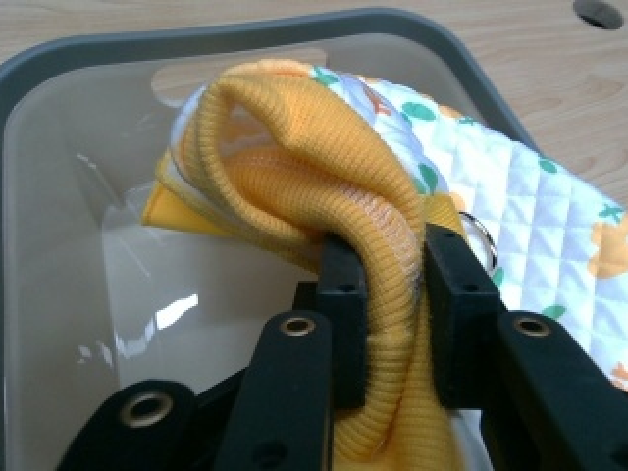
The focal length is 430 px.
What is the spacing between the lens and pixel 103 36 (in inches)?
6.84

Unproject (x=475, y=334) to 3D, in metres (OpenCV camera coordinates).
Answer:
(0.030, 0.018, 0.076)

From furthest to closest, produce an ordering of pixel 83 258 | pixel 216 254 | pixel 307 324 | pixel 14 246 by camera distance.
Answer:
1. pixel 216 254
2. pixel 83 258
3. pixel 14 246
4. pixel 307 324

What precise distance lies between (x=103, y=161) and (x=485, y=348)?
0.197 m

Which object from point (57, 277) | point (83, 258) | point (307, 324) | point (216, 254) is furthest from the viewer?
point (216, 254)

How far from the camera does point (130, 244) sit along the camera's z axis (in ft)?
0.742

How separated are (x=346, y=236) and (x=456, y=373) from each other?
0.116ft

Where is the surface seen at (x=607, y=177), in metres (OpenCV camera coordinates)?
(0.203, -0.040, 0.278)

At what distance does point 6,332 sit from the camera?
0.421 ft

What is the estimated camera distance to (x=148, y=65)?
0.607 ft

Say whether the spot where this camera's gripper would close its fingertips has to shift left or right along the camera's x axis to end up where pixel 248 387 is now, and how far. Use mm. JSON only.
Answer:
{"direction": "left", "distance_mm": 27}

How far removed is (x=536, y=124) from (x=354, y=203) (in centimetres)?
26.9

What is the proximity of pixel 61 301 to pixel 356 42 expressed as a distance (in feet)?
0.562

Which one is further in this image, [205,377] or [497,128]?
[205,377]

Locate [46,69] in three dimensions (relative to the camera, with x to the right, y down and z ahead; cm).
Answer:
(-10.1, -6.3, 17.0)

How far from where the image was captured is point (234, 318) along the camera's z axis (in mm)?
212

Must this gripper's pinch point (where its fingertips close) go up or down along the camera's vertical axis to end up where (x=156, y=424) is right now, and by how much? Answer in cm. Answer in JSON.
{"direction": "down", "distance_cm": 1.7}

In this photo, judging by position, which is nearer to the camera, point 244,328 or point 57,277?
point 57,277

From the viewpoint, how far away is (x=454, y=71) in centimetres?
19.5

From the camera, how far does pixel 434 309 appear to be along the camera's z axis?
3.35 inches

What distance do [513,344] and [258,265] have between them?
0.172m

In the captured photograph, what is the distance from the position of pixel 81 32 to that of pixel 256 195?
282 millimetres

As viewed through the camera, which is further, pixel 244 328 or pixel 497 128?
pixel 244 328

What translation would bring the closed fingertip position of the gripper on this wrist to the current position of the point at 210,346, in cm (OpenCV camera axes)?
(-6.7, 4.5, 9.3)

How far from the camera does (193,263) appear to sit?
0.735ft

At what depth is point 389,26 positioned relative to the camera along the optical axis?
0.205 m

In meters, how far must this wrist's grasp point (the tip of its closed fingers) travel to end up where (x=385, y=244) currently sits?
0.024
